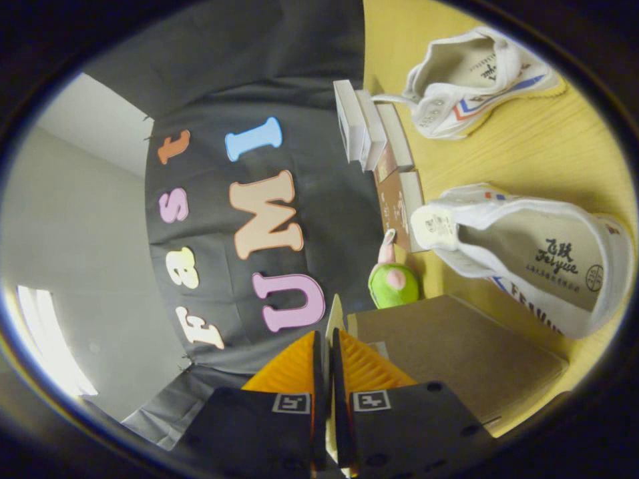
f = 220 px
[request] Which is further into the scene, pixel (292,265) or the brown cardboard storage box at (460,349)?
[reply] Pixel (292,265) is deeper.
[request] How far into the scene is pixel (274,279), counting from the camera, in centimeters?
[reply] Estimated at 92 centimeters.
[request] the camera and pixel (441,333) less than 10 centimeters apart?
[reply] no
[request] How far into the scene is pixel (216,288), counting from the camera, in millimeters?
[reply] It's about 970 millimeters away.
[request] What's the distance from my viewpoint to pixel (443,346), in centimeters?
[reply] The camera is 16 centimeters from pixel (443,346).
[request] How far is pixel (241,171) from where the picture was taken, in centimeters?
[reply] Maybe 93 centimeters.
